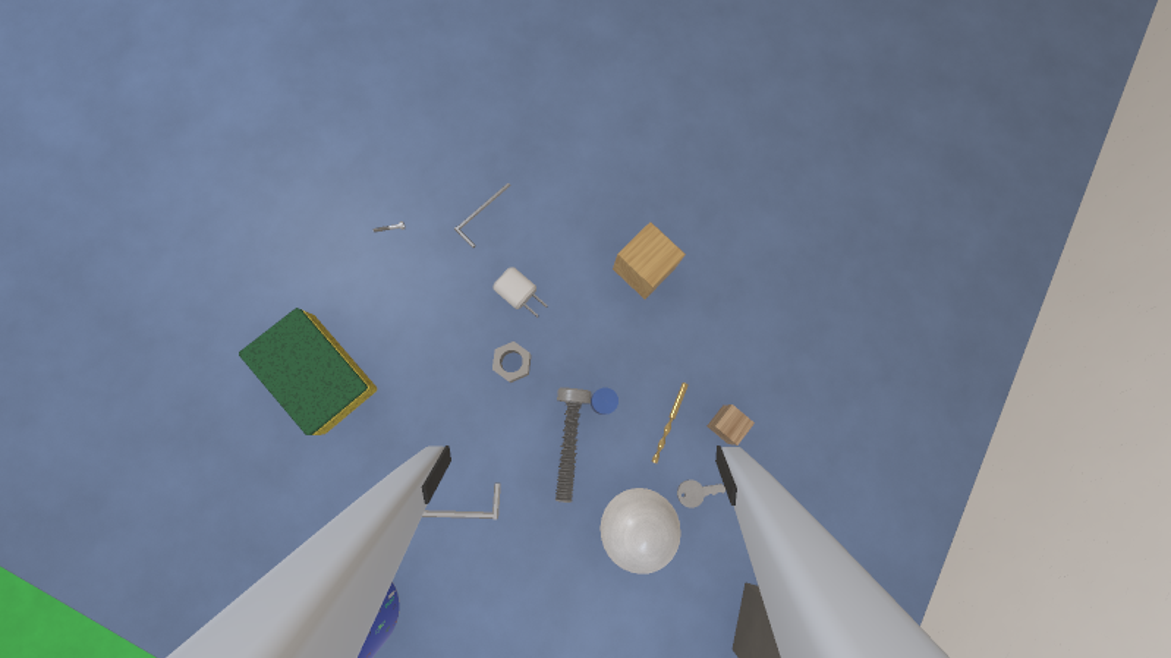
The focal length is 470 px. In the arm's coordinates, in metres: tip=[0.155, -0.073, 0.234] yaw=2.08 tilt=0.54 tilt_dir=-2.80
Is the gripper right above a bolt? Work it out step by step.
Bolt: pixel (569, 434)
Spot straight below the gripper: (569, 433)
Offset right in the image ≈ 0.000 m
Offset up in the image ≈ -0.001 m
Image right, in the arm's axes = (cos(yaw), sin(yaw)) = (cos(2.08), sin(2.08)) = (-0.487, 0.873)
Image up, in the arm's axes = (-sin(yaw), cos(yaw)) = (-0.873, -0.487)
Move = offset right × image right + offset up × image up = 0.000 × (-0.487, 0.873) + (-0.001) × (-0.873, -0.487) = (0.001, 0.000) m
Goal = tip + move = (0.155, -0.073) + (0.001, 0.000) = (0.156, -0.073) m
Distance to move = √(0.001² + 0.000²) = 0.001 m
Lined up (within 0.02 m)? 0.001 < 0.02, so yes
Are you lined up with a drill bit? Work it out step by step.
Drill bit: pixel (671, 416)
Spot straight below the gripper: (569, 433)
Offset right in the image ≈ 0.094 m
Offset up in the image ≈ 0.015 m
Image right, in the arm's axes = (cos(yaw), sin(yaw)) = (cos(2.08), sin(2.08)) = (-0.487, 0.873)
Image up, in the arm's axes = (-sin(yaw), cos(yaw)) = (-0.873, -0.487)
Move = offset right × image right + offset up × image up = 0.094 × (-0.487, 0.873) + 0.015 × (-0.873, -0.487) = (-0.059, 0.075) m
Goal = tip + move = (0.155, -0.073) + (-0.059, 0.075) = (0.096, 0.002) m
Distance to move = √((-0.059)² + 0.075²) = 0.095 m
Lined up (within 0.02 m)? 0.095 ≥ 0.02, so no
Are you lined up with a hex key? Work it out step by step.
Hex key: pixel (469, 513)
Spot straight below the gripper: (569, 433)
Offset right in the image ≈ -0.087 m
Offset up in the image ≈ -0.070 m
Image right, in the arm's axes = (cos(yaw), sin(yaw)) = (cos(2.08), sin(2.08)) = (-0.487, 0.873)
Image up, in the arm's axes = (-sin(yaw), cos(yaw)) = (-0.873, -0.487)
Move = offset right × image right + offset up × image up = -0.087 × (-0.487, 0.873) + (-0.070) × (-0.873, -0.487) = (0.103, -0.042) m
Goal = tip + move = (0.155, -0.073) + (0.103, -0.042) = (0.258, -0.115) m
Distance to move = √(0.103² + (-0.042)²) = 0.111 m
Lined up (within 0.02 m)? 0.111 ≥ 0.02, so no
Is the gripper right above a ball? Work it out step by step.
Ball: pixel (641, 531)
Spot straight below the gripper: (569, 433)
Offset right in the image ≈ 0.054 m
Offset up in the image ≈ -0.073 m
Image right, in the arm's axes = (cos(yaw), sin(yaw)) = (cos(2.08), sin(2.08)) = (-0.487, 0.873)
Image up, in the arm's axes = (-sin(yaw), cos(yaw)) = (-0.873, -0.487)
Move = offset right × image right + offset up × image up = 0.054 × (-0.487, 0.873) + (-0.073) × (-0.873, -0.487) = (0.037, 0.083) m
Goal = tip + move = (0.155, -0.073) + (0.037, 0.083) = (0.192, 0.010) m
Distance to move = √(0.037² + 0.083²) = 0.091 m
Lined up (within 0.02 m)? 0.091 ≥ 0.02, so no
